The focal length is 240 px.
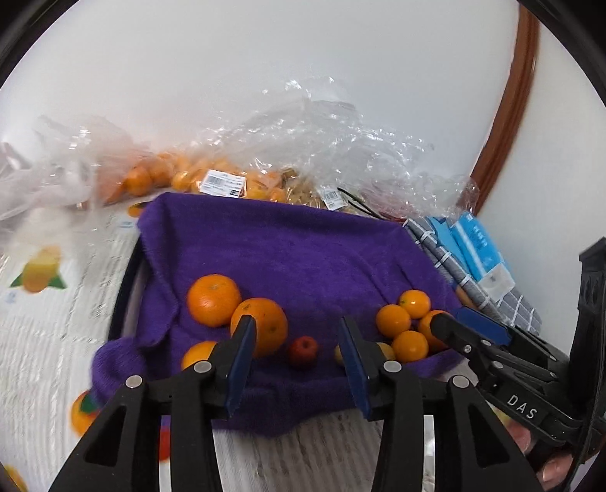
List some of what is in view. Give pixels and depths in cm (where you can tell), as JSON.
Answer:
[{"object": "purple towel", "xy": [285, 256], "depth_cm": 25.5}, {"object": "small red fruit", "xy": [303, 351], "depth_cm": 15.4}, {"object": "printed fruit box", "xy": [42, 302]}]

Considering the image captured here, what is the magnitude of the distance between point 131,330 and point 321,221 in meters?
0.238

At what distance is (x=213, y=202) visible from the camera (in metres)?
0.245

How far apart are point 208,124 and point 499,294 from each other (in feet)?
1.840

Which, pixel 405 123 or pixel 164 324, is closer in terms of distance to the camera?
pixel 164 324

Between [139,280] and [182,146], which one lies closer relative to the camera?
[139,280]

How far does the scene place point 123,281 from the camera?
0.442ft

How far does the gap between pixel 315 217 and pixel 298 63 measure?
26.8 cm

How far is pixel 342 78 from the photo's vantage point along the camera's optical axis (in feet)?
1.112

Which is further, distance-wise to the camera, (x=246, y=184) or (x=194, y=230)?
(x=246, y=184)

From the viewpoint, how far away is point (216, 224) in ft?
0.806

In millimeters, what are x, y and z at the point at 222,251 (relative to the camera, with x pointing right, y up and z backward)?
(-81, -5, -231)

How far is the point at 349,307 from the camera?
22.3 centimetres

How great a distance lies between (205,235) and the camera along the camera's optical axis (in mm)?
236

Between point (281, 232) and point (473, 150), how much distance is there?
0.595m

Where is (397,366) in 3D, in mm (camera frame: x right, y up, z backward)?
(35, -44, -75)

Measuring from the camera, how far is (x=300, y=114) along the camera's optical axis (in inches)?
13.93

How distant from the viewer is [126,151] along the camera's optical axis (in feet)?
0.734
